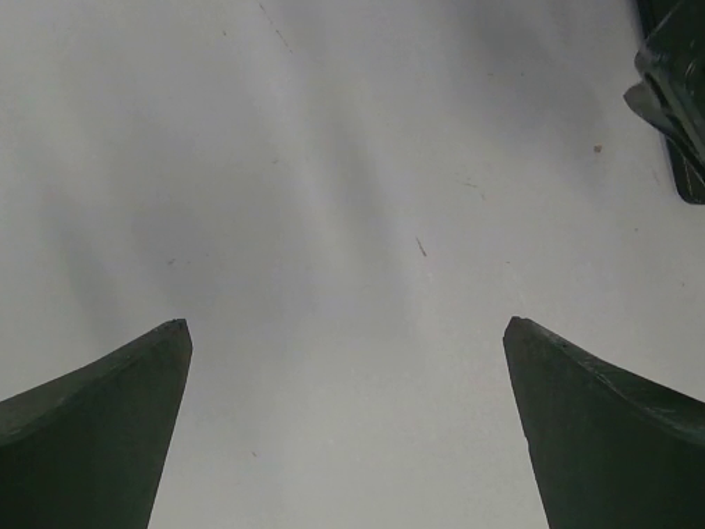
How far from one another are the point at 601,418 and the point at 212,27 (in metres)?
0.227

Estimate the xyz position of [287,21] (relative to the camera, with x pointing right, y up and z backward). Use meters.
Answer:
(-0.030, 0.112, -0.247)

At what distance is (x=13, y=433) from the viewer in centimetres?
7.5

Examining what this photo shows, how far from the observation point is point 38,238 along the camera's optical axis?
0.784 ft

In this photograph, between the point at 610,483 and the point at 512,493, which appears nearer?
the point at 610,483

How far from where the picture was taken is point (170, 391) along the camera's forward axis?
0.134 meters

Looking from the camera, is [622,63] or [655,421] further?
[622,63]

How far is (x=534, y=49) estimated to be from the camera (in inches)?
10.45

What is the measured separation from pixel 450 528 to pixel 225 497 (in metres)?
0.116

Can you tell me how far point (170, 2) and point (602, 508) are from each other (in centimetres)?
24.9

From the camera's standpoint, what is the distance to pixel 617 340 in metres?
0.286

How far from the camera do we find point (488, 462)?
0.281m

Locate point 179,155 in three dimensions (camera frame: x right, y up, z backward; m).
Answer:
(-0.079, 0.050, -0.245)

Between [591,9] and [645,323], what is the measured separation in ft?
0.540

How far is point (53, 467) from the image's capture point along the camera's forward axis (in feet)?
0.270

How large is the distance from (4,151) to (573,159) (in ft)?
0.873

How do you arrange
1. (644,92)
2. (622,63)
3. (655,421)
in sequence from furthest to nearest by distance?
(622,63), (644,92), (655,421)

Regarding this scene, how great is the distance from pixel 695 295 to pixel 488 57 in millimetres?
169

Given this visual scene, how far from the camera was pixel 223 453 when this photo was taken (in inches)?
10.21

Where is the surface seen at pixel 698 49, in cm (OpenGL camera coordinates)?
(8.0, 5.0, -12.4)

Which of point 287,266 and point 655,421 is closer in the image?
point 655,421

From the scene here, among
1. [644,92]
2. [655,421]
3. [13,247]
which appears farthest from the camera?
[13,247]

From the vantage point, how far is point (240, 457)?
0.856 feet
